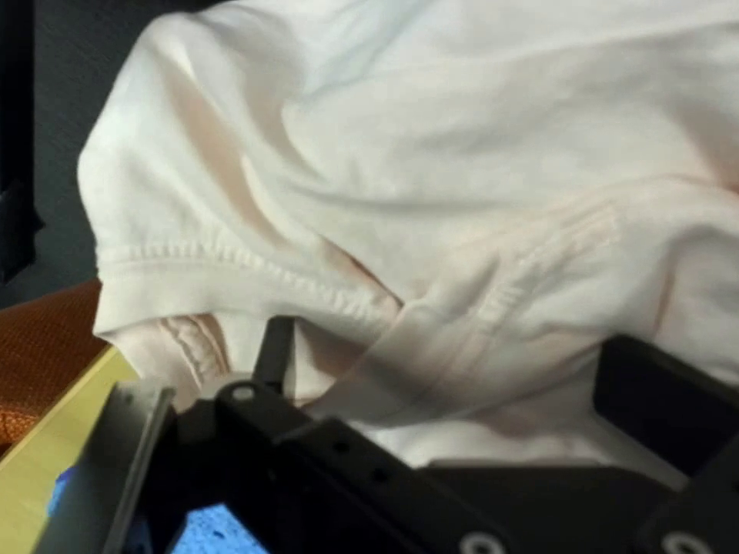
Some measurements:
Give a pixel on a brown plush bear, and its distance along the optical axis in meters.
I don't see the brown plush bear anywhere in the frame.
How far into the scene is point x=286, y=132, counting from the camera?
About 0.144 m
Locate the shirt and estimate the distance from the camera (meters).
x=473, y=155, 0.134 m
